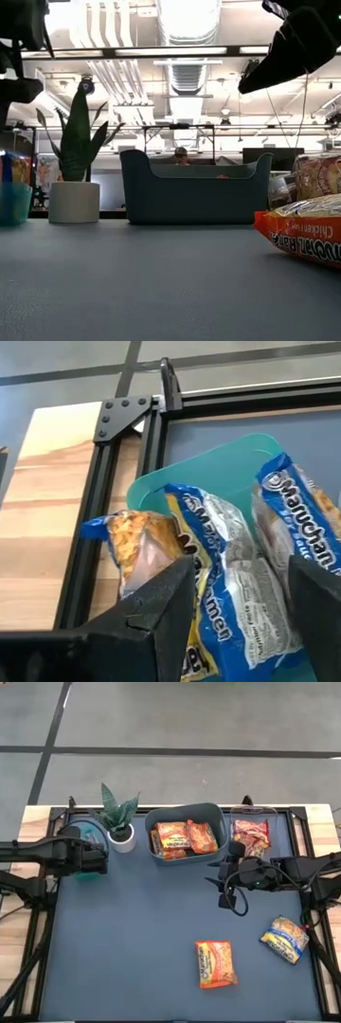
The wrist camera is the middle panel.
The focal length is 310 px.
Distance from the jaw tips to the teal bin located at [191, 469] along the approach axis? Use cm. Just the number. 15.2
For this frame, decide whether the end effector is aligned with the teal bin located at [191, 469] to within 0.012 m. Nope.
